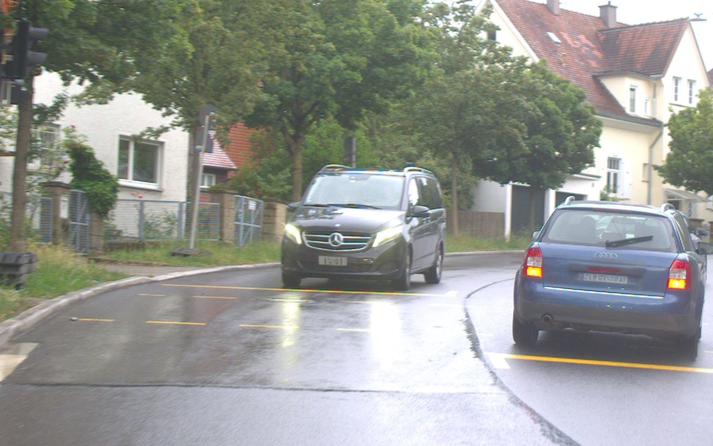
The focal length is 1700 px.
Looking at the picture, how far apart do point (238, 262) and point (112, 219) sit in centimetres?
638

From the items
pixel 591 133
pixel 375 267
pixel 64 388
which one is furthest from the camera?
pixel 591 133

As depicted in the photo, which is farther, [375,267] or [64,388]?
[375,267]

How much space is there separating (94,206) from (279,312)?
18.1m

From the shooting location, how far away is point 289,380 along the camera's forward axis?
492 inches

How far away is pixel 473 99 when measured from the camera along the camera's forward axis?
49.0 meters

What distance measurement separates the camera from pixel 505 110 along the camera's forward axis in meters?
49.2

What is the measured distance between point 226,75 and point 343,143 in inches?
555

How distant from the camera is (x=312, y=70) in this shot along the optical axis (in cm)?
3911

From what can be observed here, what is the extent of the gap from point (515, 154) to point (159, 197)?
1403cm

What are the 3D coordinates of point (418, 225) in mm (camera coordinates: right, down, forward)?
(924, 36, 25292)

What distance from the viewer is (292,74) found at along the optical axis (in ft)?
114

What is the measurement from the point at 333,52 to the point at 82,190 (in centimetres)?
634

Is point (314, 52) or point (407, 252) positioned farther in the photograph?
point (314, 52)

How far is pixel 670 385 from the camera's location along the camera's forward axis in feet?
48.3

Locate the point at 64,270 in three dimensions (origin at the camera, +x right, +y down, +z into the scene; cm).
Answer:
(-347, 56, 2015)

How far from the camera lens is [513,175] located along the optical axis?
5335 centimetres

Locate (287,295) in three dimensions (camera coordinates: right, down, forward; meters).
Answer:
(-0.88, 0.91, 21.66)

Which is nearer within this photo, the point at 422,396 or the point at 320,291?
the point at 422,396

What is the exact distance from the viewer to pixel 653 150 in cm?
7285

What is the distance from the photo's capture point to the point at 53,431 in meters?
9.89

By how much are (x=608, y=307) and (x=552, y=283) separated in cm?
57

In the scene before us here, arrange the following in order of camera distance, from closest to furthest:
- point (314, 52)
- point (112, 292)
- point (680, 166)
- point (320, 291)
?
point (112, 292), point (320, 291), point (314, 52), point (680, 166)
